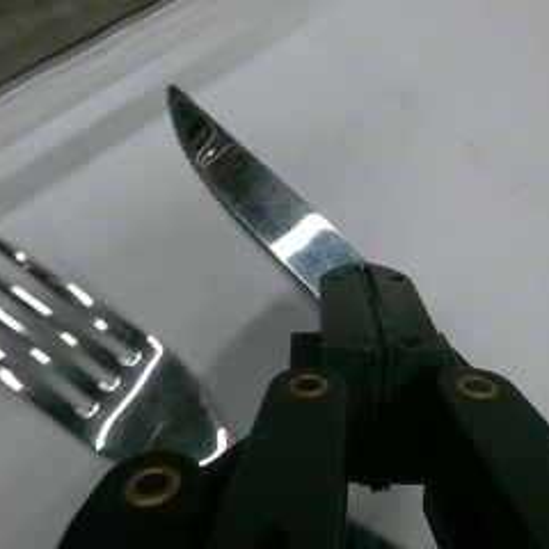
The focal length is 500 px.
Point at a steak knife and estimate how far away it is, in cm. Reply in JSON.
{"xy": [261, 207], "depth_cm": 11.4}
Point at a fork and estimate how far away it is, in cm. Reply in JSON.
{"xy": [62, 332], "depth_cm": 11.0}
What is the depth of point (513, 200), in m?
0.134
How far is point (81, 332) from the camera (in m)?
0.110
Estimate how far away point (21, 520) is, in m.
0.097
